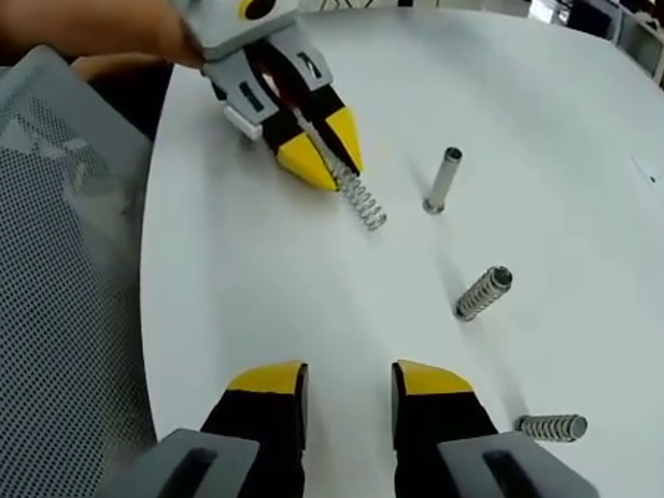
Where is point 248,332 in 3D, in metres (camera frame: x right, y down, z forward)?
(-0.052, 0.052, 0.187)

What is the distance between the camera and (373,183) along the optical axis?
0.786ft

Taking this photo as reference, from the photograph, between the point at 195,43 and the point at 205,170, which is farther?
the point at 205,170

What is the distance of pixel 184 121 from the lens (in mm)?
289

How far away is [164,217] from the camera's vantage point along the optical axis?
23.1 cm

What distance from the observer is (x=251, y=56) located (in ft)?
0.65

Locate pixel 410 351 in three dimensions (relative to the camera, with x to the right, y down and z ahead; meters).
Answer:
(0.047, 0.062, 0.178)

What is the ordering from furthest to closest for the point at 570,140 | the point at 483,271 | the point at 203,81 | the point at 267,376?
the point at 203,81 → the point at 570,140 → the point at 483,271 → the point at 267,376

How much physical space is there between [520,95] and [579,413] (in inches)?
14.13

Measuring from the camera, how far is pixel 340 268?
20.6 centimetres

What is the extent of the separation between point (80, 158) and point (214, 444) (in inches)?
11.23

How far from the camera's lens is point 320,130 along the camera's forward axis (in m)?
0.22

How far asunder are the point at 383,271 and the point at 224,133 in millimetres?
200

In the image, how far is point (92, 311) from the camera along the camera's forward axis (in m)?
0.18

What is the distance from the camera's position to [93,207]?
0.22 m

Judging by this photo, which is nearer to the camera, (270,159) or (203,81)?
(270,159)

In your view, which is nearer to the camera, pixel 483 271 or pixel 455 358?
pixel 455 358

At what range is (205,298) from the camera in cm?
19.7

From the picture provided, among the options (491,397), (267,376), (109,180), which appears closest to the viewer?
(267,376)

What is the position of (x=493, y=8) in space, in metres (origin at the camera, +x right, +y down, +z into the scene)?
(1.870, -2.754, 2.452)

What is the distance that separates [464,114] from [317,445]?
32.0cm

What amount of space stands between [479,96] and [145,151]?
1.229 ft

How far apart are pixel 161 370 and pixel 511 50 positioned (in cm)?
60.9
